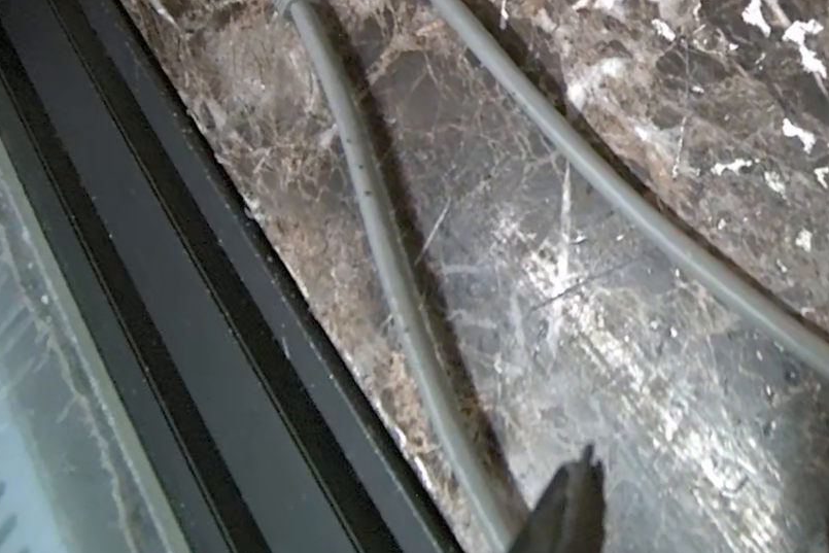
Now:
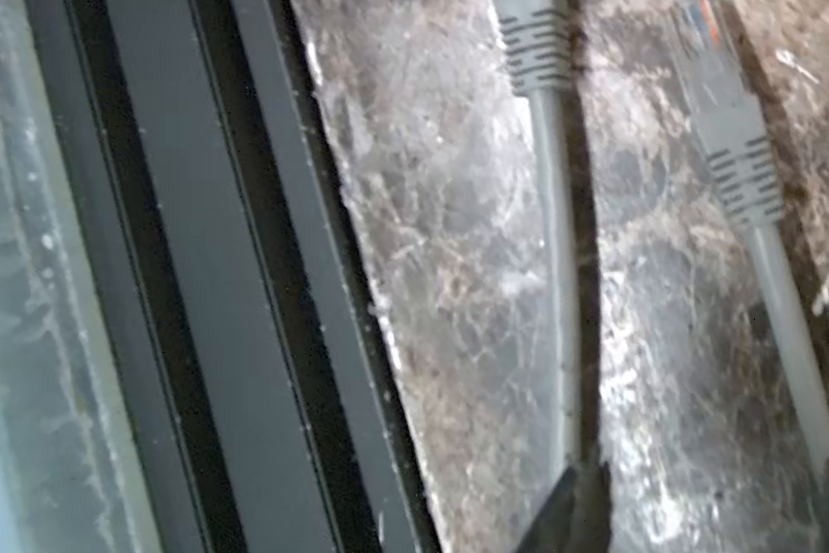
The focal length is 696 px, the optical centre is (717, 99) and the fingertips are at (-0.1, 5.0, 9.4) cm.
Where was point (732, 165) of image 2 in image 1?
out of view
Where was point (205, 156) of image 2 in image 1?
[129, 182]
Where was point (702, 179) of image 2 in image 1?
[413, 1]
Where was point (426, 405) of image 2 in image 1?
[296, 250]
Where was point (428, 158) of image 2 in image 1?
[259, 101]
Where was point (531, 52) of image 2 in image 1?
out of view
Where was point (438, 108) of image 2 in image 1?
[257, 70]
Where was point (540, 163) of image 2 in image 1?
[306, 41]
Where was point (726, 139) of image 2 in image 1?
out of view
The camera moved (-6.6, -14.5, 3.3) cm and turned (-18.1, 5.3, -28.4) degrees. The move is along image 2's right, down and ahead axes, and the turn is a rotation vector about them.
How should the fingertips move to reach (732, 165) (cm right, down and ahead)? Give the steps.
Match in image 1: out of view, so can't triangulate
Depth by eye ≈ 12.8 cm
Right of the camera = (x − centre x) × depth ÷ focal length = (732 − 717) × 12.8 ÷ 696 = 0.3 cm
Down from the camera = (y − centre y) × depth ÷ focal length = (165 − 99) × 12.8 ÷ 696 = 1.2 cm
Offset = (right, down, depth) − fingertips = (0.3, 1.2, 12.8) − (-0.1, 5.0, 9.4) = (0.4, -3.8, 3.4) cm
Between the fingers? no
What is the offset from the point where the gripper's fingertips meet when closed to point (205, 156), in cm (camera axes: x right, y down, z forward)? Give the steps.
Match in image 1: (129, 182)
Lens distortion: small
Without the rotation = (129, 182) rotated by (18.1, -5.3, 28.4) degrees = (49, -399)
Shift in y = -399 − 156 = -555 px
Pixels from centre = -399 − 99 = -498 px
Depth = (focal length × move down − pixels from centre × move ahead) ÷ shift = (696 × (-14.5) − (-498) × 3.3) ÷ (-555) = (-10092 − (-1643.4)) ÷ (-555) = -8448.6 ÷ (-555) = 15.2 cm
Right of the camera = (x − centre x) × depth ÷ focal length = (205 − 717) × 15.2 ÷ 696 = -11.2 cm
Down from the camera = (y − centre y) × depth ÷ focal length = (156 − 99) × 15.2 ÷ 696 = 1.2 cm
Offset = (right, down, depth) − fingertips = (-11.2, 1.2, 15.2) − (-0.1, 5.0, 9.4) = (-11.1, -3.8, 5.8) cm
Between the fingers? no
